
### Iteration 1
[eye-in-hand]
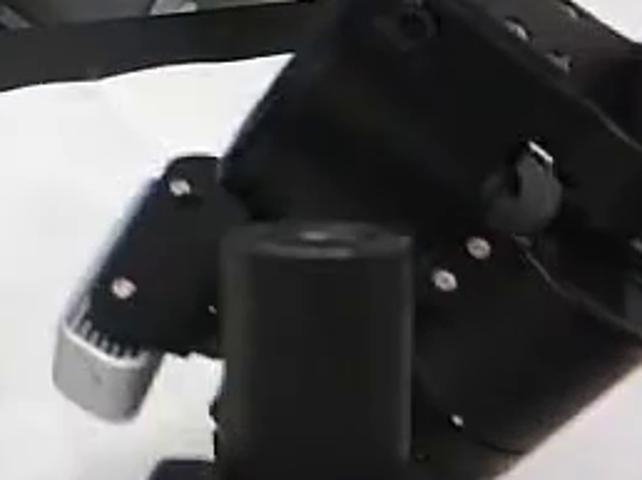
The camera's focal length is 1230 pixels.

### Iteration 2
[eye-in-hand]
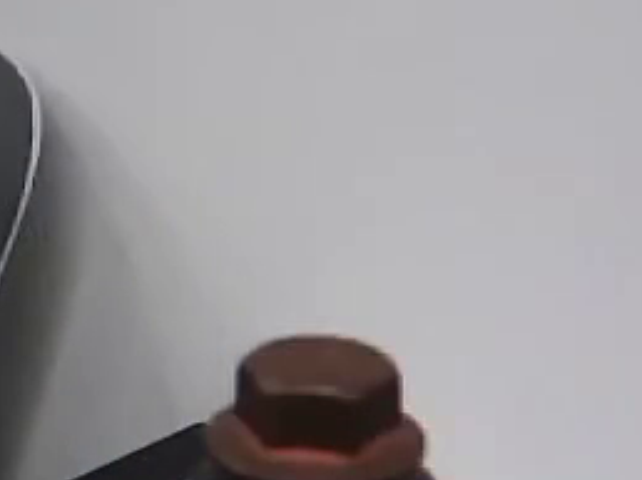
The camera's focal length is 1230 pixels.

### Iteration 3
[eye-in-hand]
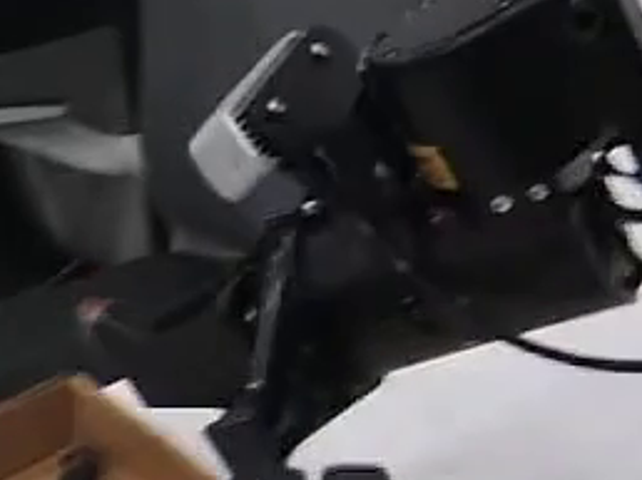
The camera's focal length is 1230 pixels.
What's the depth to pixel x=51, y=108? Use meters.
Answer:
It's roughly 1.157 meters from the lens.
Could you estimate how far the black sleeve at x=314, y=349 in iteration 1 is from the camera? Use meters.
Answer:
Maybe 0.113 meters.
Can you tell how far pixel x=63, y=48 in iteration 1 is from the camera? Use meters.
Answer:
Estimated at 0.675 meters.
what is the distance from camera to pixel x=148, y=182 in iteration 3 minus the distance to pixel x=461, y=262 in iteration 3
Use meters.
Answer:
0.686 meters more distance.
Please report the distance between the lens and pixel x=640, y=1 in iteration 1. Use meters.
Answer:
Roughly 0.843 meters from the viewpoint.
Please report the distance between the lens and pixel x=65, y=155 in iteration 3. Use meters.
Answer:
It's 1.145 meters away.
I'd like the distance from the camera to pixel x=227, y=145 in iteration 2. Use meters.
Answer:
Roughly 0.883 meters.
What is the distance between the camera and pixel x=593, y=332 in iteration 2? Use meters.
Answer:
It's roughly 0.751 meters from the lens.
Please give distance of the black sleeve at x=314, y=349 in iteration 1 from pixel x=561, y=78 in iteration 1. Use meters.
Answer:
Looks like 0.150 meters.
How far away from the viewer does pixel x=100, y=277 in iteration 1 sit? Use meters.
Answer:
About 0.289 meters.
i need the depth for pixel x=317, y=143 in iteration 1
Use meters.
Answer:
Maybe 0.262 meters.
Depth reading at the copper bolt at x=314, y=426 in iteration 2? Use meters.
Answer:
0.102 meters from the camera.
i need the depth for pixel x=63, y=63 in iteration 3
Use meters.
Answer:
Its depth is about 1.133 meters.
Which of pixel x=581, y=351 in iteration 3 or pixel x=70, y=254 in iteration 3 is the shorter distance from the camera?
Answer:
It looks like pixel x=581, y=351 in iteration 3 is nearer.
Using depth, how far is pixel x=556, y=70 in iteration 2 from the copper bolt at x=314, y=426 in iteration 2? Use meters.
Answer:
About 0.655 meters apart.
